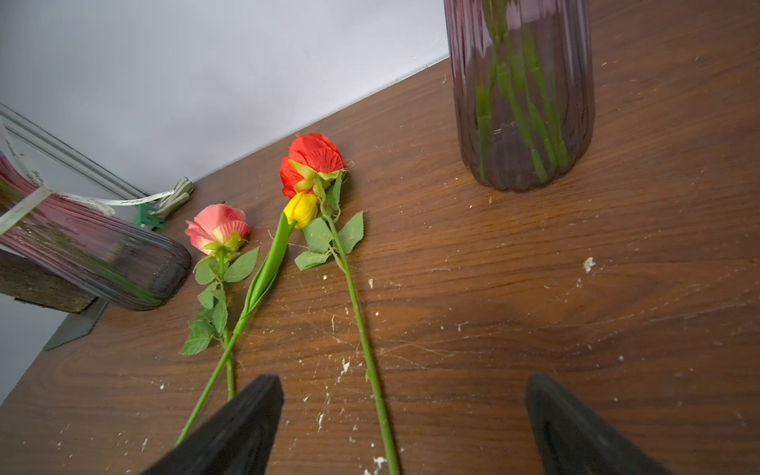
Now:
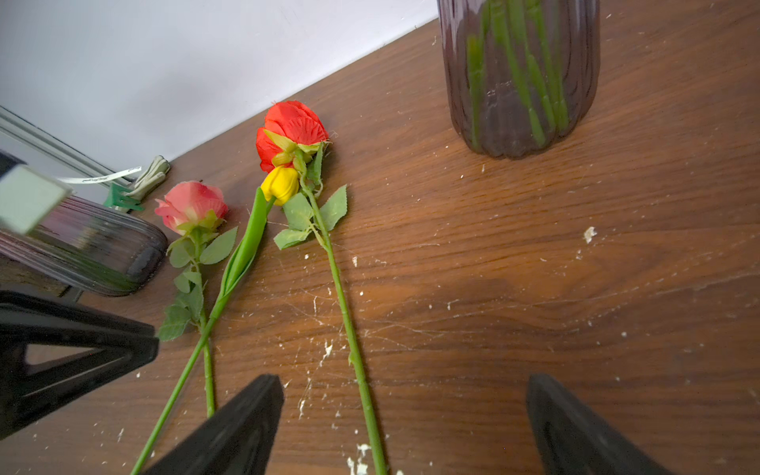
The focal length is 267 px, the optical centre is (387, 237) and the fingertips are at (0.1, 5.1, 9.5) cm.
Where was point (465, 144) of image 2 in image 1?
[473, 177]
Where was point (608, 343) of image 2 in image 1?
[607, 366]
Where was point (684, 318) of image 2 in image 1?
[675, 344]
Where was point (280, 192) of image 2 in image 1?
[301, 217]
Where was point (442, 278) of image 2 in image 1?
[453, 301]
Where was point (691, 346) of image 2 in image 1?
[682, 370]
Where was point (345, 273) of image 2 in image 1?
[362, 294]
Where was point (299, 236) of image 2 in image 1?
[319, 259]
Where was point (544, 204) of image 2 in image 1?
[547, 234]
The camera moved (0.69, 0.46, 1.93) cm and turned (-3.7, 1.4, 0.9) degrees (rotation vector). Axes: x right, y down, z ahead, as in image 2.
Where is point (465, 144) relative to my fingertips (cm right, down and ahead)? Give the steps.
In image 1: (473, 177)
Lens distortion: small, but non-square pixels can throw off triangulation
Depth by eye ≈ 24.2 cm
Right of the camera ≈ 7.0 cm
Down from the camera ≈ -7.9 cm
Offset = (right, down, depth) - fingertips = (7.0, -7.9, 24.2) - (0.1, 5.1, 9.5) = (6.9, -13.0, 14.7) cm
Between the fingers? no
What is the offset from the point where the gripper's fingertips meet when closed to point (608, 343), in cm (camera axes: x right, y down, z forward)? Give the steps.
In image 1: (607, 366)
Lens distortion: small
Corrected for the turn = (607, 366) rotated by (3.7, -1.4, -0.9) degrees = (592, 340)
Disparity in x = 592 - 608 = -16 px
Pixels from centre = 592 - 387 = 205 px
Depth = (focal length · move right - pixels from centre · move ahead) / disparity = (267 · 0.69 - 205 · 1.93) / (-16) = (184.23 - 395.65) / (-16) = -211.42 / (-16) = 13.2 cm
Right of the camera ≈ 11.0 cm
Down from the camera ≈ 4.9 cm
Offset = (right, down, depth) - fingertips = (11.0, 4.9, 13.2) - (0.1, 5.1, 9.5) = (10.9, -0.2, 3.7) cm
Between the fingers? no
